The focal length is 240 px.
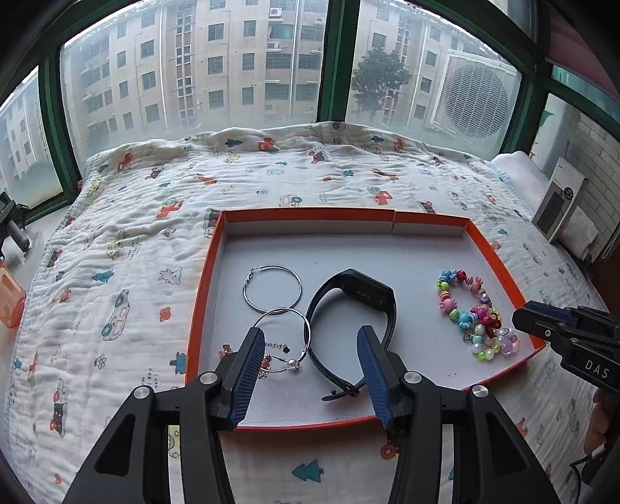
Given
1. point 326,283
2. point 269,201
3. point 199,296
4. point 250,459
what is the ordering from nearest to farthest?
point 250,459 → point 199,296 → point 326,283 → point 269,201

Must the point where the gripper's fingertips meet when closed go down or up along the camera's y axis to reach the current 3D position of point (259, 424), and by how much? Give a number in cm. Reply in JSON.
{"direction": "down", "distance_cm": 6.5}

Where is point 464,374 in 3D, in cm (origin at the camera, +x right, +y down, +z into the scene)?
(12.7, 8.7, 15.4)

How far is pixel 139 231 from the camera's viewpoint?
0.768 ft

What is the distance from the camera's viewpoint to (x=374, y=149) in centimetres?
41.5

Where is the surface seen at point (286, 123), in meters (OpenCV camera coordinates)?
(-0.048, -0.291, 0.410)

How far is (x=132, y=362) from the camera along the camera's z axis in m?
0.140

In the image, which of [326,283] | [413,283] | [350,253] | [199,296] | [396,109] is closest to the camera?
[199,296]

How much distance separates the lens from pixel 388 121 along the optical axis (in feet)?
1.444

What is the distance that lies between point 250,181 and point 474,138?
2.109 ft

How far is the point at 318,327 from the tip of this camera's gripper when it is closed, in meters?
0.050

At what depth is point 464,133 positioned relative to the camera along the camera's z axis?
47.7 centimetres

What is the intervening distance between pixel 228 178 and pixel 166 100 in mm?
247

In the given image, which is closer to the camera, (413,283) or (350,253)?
(413,283)

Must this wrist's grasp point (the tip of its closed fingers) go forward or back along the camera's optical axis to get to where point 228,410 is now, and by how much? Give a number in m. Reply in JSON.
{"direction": "back", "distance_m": 0.067}

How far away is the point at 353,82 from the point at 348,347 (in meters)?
0.473

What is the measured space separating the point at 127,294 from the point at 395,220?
0.956 ft

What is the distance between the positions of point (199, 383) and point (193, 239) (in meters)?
0.197

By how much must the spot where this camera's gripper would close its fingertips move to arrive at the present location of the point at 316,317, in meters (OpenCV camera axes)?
(0.005, 0.003, 0.054)

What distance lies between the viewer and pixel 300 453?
0.383ft

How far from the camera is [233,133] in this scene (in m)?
0.365

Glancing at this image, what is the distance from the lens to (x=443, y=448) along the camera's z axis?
115mm

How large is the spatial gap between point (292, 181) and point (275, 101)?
0.209 m

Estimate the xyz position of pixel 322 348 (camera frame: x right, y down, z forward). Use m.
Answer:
(0.008, 0.058, 0.168)

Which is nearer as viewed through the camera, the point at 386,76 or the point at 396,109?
the point at 386,76

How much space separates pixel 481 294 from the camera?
0.635 ft
